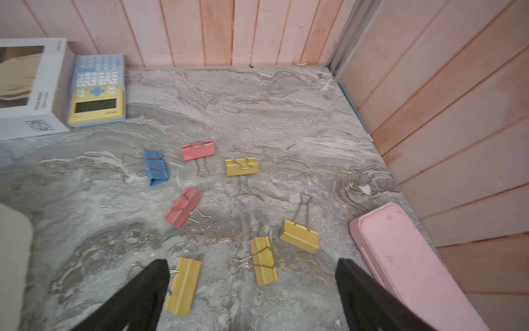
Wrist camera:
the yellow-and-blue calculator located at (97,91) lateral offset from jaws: 0.27 m to the left
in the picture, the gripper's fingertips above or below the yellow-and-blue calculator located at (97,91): below
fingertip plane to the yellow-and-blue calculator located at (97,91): 0.28 m
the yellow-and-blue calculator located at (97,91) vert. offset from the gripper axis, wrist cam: 0.05 m up
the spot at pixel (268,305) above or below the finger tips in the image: below
